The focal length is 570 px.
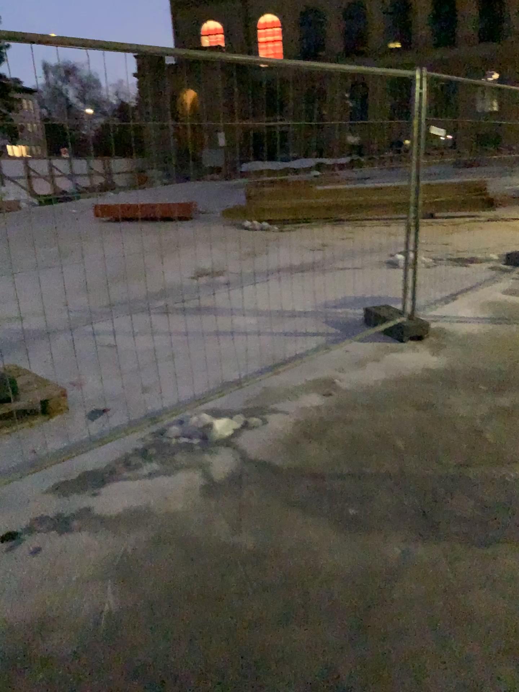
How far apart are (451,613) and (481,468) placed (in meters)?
0.99

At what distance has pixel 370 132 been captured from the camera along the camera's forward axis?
3789 millimetres

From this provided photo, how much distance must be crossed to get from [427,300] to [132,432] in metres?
2.73

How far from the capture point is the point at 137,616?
6.34 feet

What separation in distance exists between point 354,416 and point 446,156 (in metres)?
2.45

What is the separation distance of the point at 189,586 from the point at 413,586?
31.2 inches

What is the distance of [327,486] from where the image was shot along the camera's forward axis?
265 cm

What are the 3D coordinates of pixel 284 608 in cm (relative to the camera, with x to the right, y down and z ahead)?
(9, 91, 194)

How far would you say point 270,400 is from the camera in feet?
11.8

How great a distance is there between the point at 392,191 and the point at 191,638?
322 cm

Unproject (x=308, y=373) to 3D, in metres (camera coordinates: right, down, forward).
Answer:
(0.34, 0.24, 3.98)

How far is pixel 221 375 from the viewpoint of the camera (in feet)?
13.1

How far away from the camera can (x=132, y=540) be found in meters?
2.32

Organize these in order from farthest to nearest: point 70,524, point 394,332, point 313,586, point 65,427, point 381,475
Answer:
1. point 394,332
2. point 65,427
3. point 381,475
4. point 70,524
5. point 313,586

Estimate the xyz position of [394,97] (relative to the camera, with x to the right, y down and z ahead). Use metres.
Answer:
(0.92, -1.63, 3.88)

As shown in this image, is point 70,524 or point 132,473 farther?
point 132,473

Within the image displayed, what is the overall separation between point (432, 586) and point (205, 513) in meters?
0.97

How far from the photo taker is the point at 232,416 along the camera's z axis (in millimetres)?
3398

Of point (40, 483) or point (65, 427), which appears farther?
point (65, 427)

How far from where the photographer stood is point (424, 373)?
3.90 metres

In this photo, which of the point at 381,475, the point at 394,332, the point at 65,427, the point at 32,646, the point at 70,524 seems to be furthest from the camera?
the point at 394,332

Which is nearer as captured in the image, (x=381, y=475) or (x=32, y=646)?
(x=32, y=646)

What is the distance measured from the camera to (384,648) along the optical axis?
1765 millimetres
